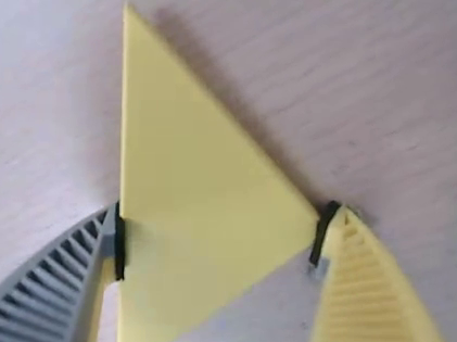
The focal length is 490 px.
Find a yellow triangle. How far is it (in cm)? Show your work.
Pixel: (213, 214)
Endpoints: (121, 190), (299, 193)
Apparent span = sqrt((299 - 121)**2 + (193 - 190)**2) = 178 px
Physical span ~ 4.5 cm
Distance from the camera = focal length * physical span / apparent span = 490 * 4.5 / 178 = 12.4 cm
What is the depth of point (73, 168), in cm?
13.8
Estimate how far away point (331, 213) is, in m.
0.12
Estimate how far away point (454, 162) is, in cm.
13.2
